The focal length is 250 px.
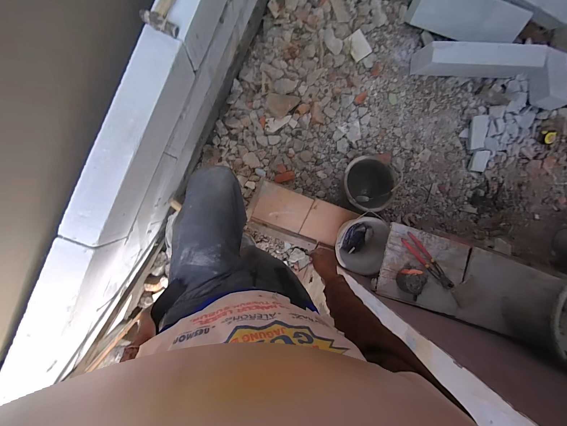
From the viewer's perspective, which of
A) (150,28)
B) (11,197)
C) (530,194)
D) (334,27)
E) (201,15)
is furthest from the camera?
(530,194)

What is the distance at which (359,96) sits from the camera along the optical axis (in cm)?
153.0

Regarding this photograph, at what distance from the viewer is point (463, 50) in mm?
1324

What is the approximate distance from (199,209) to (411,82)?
163.7cm

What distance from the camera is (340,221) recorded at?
1235mm

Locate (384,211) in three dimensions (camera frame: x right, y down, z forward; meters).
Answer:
(0.628, -0.010, 1.587)

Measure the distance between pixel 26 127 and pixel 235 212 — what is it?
53.8cm

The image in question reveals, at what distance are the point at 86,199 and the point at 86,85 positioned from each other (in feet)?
1.178

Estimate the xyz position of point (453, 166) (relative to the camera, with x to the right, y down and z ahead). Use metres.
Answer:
(1.141, -0.314, 1.703)

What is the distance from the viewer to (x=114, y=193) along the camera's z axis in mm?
699

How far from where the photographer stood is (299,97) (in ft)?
4.935

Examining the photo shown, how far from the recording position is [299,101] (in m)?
1.492

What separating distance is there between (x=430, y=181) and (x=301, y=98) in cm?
99.5

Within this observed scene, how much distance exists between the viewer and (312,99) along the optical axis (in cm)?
150.5

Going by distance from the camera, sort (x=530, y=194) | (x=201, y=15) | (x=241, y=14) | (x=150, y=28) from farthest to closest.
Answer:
(x=530, y=194)
(x=241, y=14)
(x=201, y=15)
(x=150, y=28)

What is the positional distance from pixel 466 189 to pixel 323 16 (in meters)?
1.452

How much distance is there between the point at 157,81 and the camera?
689 millimetres

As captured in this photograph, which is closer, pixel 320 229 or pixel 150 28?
pixel 150 28

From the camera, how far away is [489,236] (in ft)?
6.065

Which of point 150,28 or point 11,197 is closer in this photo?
point 11,197

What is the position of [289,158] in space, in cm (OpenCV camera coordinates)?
(3.7, -31.6, 148.8)

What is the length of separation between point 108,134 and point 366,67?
1.452 m

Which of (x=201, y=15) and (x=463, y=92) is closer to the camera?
(x=201, y=15)
